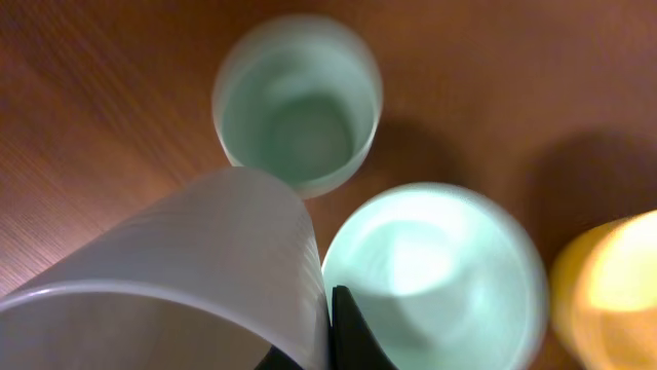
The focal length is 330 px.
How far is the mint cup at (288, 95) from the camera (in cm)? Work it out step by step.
Real size ≈ 12.6 cm
Endpoints: (223, 65), (374, 135)
Apparent size = √((374 − 223)² + (135 − 65)²) = 166 px
Distance = focal length × real size ÷ apparent size = 330 × 12.6 ÷ 166 = 25.0 cm
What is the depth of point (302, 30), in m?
0.25
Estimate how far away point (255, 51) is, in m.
0.25
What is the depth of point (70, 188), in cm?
24.9
